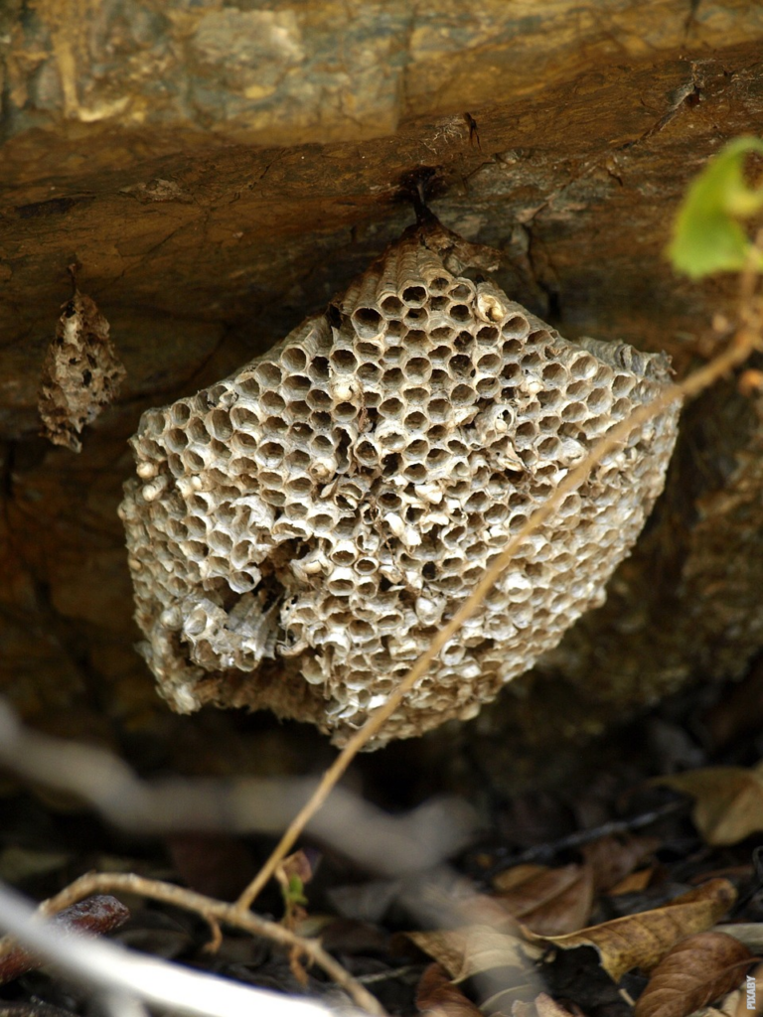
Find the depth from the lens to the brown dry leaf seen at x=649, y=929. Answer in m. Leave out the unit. 0.332
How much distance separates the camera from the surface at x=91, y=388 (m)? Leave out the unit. 0.327
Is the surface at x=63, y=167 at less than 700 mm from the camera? Yes
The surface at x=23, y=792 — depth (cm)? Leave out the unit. 42.1
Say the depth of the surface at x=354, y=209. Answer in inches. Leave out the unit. 12.5
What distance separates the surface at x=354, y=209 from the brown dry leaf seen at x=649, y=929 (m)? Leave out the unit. 0.183
